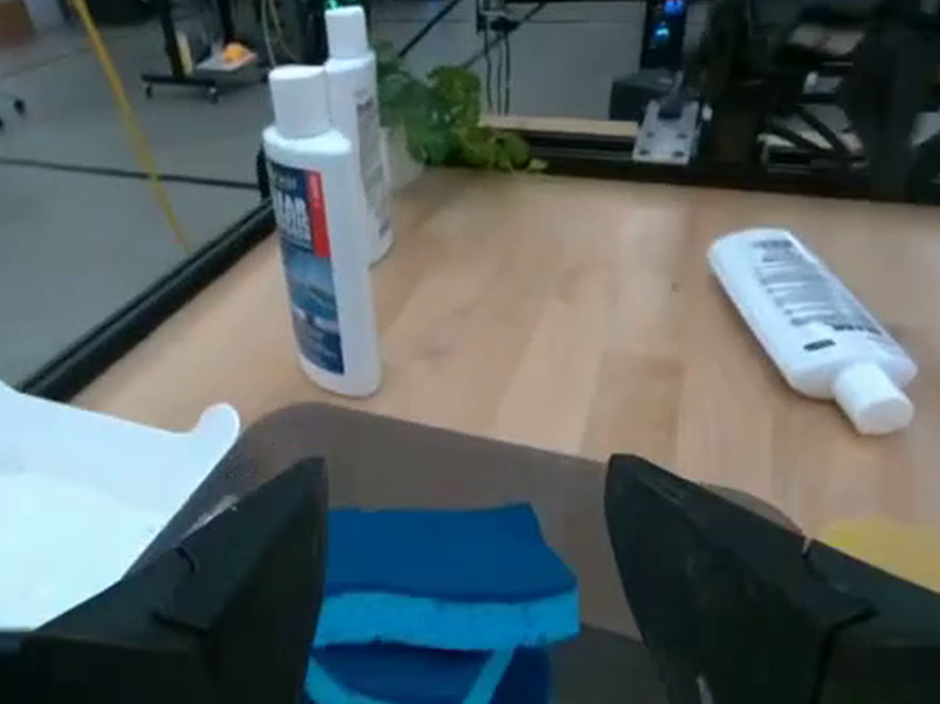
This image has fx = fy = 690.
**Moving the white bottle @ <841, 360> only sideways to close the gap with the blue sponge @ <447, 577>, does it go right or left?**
left

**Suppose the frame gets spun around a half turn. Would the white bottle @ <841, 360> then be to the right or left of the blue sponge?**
left

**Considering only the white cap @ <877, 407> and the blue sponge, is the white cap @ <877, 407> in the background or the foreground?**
the background

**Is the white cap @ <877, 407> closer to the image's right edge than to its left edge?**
yes

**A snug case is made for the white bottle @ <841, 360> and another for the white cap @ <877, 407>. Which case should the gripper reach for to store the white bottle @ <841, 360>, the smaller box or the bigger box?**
the bigger box

